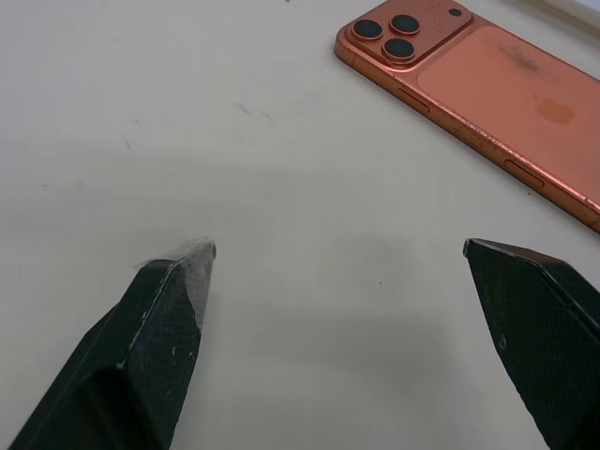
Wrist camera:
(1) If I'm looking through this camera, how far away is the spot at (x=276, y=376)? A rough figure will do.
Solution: 102 millimetres
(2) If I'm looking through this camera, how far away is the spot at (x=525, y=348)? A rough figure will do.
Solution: 74 millimetres
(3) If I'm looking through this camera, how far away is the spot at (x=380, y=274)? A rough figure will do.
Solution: 118 millimetres
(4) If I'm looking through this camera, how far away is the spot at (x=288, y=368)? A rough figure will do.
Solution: 103 millimetres
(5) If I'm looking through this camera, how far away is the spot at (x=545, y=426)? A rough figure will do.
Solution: 68 millimetres
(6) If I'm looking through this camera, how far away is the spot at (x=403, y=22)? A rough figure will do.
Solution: 165 millimetres
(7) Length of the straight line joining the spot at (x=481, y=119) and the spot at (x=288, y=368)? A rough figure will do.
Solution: 122 millimetres
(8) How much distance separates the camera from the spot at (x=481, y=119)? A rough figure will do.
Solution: 149 millimetres
